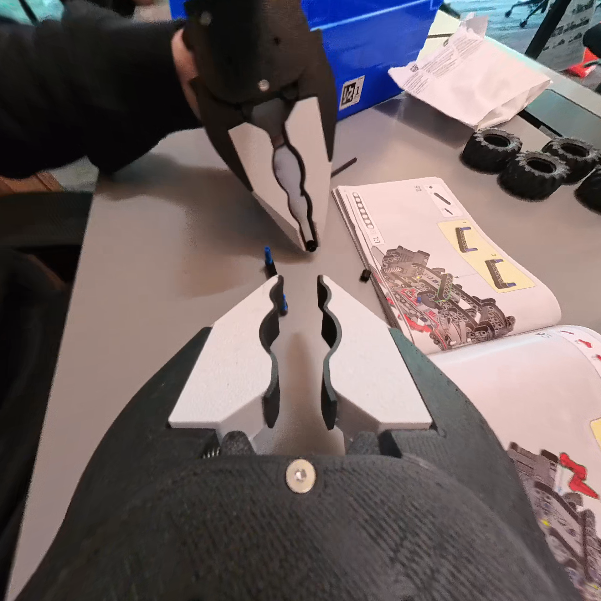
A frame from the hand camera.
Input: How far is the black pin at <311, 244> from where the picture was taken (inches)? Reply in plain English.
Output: In camera coordinates, the black pin at <311, 244> has a depth of 8.7 in.
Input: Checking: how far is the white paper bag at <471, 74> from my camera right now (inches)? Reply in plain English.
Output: Relative to the camera, the white paper bag at <471, 74> sits at a depth of 13.4 in.
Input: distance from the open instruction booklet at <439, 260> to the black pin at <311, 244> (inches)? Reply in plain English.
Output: The open instruction booklet at <439, 260> and the black pin at <311, 244> sit about 4.6 in from each other.
